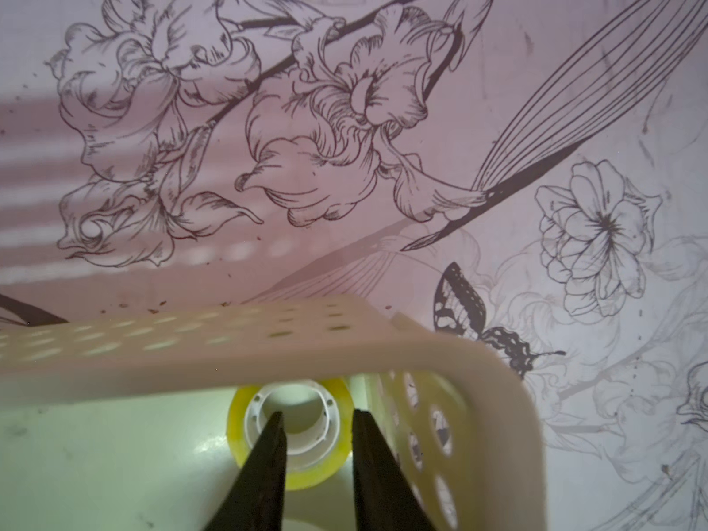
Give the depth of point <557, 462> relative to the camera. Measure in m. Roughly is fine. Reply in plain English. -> I'd say 0.15 metres.
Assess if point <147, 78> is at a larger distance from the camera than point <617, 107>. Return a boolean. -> False
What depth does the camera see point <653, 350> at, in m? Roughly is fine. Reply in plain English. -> Roughly 0.15 metres from the viewpoint.
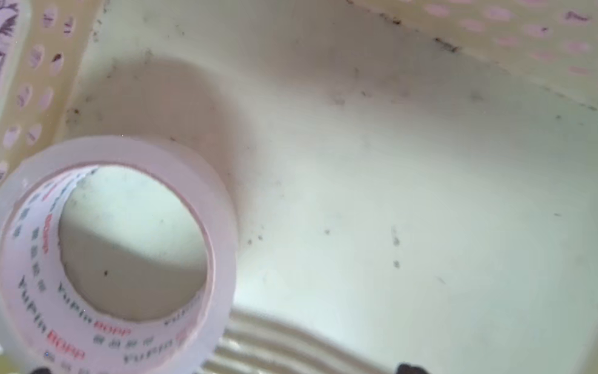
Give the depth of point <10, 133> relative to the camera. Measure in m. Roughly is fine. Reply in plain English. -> I'd say 0.14 metres.
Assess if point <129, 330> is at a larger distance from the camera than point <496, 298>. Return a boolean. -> False
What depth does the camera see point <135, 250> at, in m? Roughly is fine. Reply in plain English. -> Roughly 0.19 metres from the viewpoint.
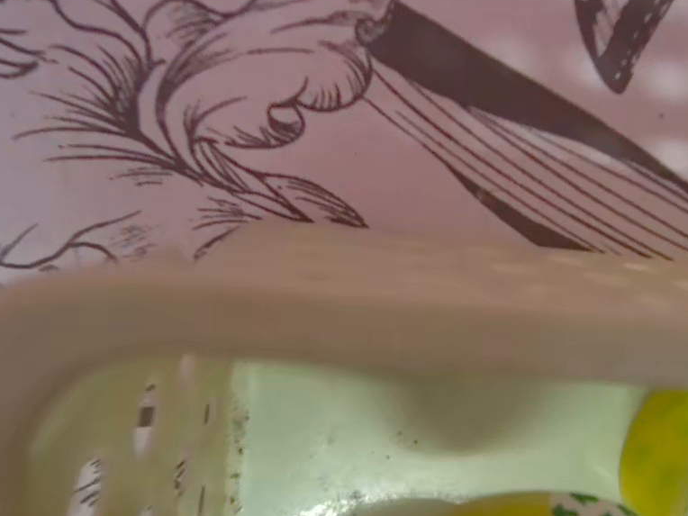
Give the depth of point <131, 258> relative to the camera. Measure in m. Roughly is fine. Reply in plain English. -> I'd say 0.12 metres.
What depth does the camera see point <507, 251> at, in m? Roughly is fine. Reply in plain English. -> Roughly 0.12 metres from the viewpoint.
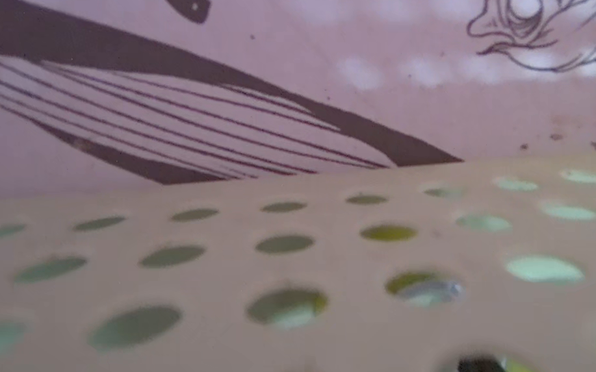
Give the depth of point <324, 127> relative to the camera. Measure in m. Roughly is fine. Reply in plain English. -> I'd say 0.10 metres.
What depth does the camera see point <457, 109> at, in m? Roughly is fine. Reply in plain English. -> Roughly 0.10 metres from the viewpoint.
